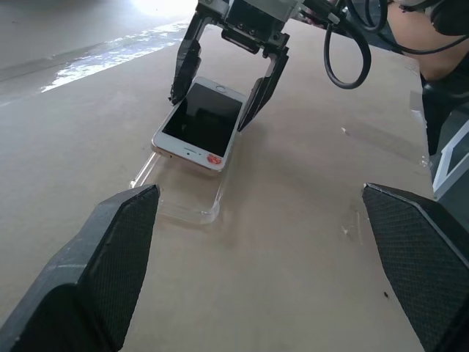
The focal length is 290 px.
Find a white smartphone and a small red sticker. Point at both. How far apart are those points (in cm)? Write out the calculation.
White smartphone: pixel (196, 135), depth: about 22.2 cm
Small red sticker: pixel (214, 159), depth: about 20.7 cm
Difference in the image plane: about 2.5 cm
Depth difference = 22.2 - 20.7 = 1.5 cm
Straight-line distance = sqrt(difference in the image plane^2 + depth difference^2) = sqrt(2.5^2 + 1.5^2) = 2.9 cm
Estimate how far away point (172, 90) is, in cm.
24.4
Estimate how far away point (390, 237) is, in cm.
8.4
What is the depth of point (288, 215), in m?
0.193
